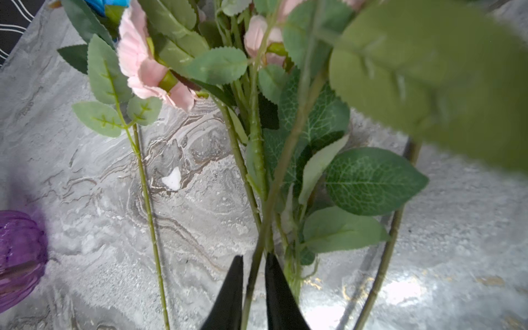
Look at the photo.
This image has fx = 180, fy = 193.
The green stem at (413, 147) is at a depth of 11.1cm.
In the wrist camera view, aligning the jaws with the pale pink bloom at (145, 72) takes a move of 8.2cm to the left and 8.2cm up.
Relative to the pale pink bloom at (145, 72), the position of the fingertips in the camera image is lower.
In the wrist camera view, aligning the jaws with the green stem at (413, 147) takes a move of 9.4cm to the right and 4.6cm up.
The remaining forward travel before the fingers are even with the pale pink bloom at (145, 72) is 8.3cm.
